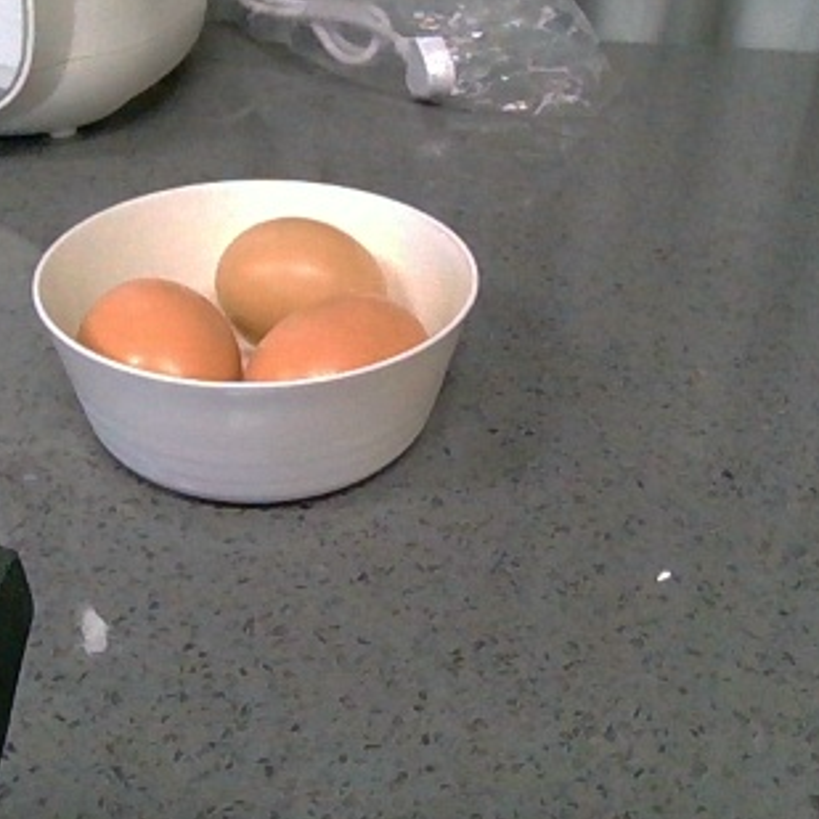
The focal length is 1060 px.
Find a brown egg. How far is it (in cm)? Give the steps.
Pixel: (157, 327)
Endpoints: (92, 309), (236, 345)
Span in pixels = sqrt((236 - 92)^2 + (345 - 309)^2) = 148 px
True span: about 3.9 cm
Depth = focal length * true span / span in pixels = 1060 * 3.9 / 148 = 27.9 cm
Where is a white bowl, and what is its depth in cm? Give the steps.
Pixel: (218, 441)
Endpoints: (54, 341), (457, 341)
Span in pixels = 457 - 54 = 403 px
True span: about 9.7 cm
Depth = focal length * true span / span in pixels = 1060 * 9.7 / 403 = 25.5 cm
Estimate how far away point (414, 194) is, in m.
0.453
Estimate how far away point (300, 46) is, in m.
0.625
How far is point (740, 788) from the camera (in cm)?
20.5
